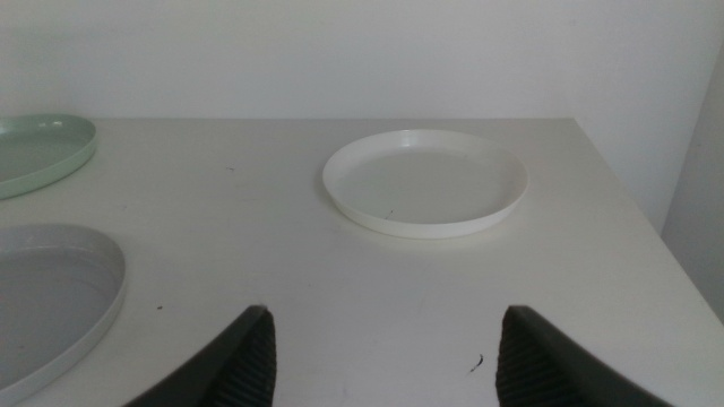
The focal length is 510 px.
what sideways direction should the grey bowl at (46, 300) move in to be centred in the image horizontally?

right

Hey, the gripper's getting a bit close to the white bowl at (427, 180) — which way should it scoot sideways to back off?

left

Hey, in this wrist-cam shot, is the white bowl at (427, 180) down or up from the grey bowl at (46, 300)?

up

